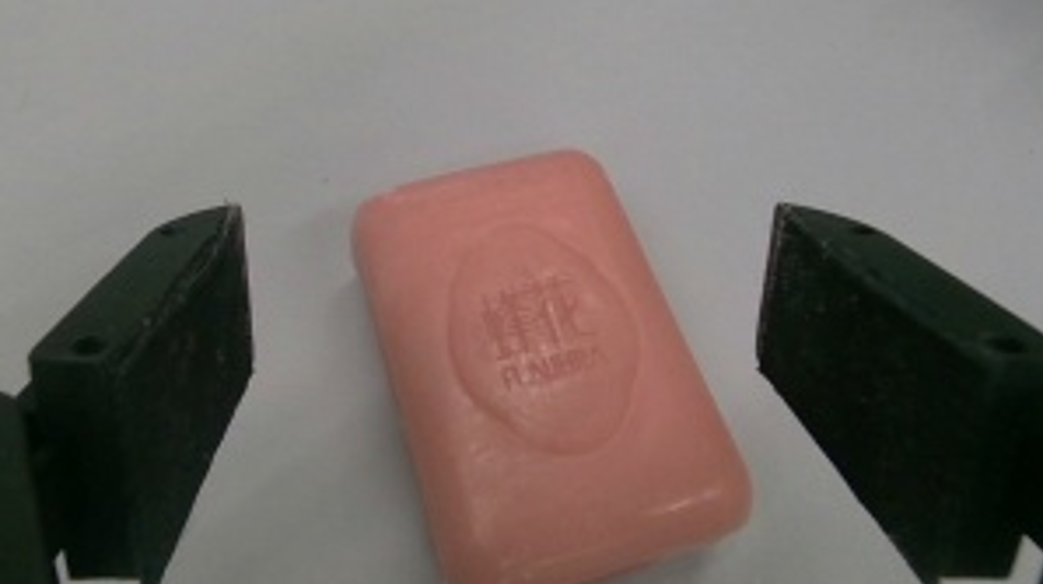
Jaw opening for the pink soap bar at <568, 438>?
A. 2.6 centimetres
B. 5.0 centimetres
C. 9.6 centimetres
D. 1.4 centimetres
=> B. 5.0 centimetres
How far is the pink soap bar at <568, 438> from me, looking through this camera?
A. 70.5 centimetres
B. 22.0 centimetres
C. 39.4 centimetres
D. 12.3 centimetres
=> D. 12.3 centimetres
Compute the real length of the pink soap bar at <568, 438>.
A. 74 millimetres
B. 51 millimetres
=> A. 74 millimetres
